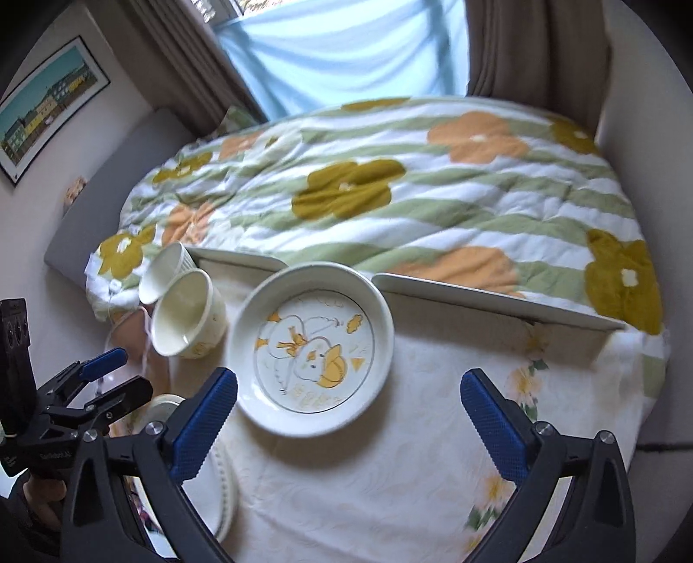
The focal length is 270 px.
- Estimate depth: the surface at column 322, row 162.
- 686 millimeters.
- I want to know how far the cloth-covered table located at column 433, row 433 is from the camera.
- 184 millimeters.
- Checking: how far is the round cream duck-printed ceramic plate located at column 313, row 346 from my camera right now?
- 248 millimeters.
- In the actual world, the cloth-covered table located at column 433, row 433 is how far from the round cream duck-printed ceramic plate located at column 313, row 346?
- 133 millimeters.
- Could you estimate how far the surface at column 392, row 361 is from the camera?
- 220 millimeters.
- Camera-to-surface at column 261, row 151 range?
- 795 millimeters.
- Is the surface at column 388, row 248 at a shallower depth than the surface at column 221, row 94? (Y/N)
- Y.
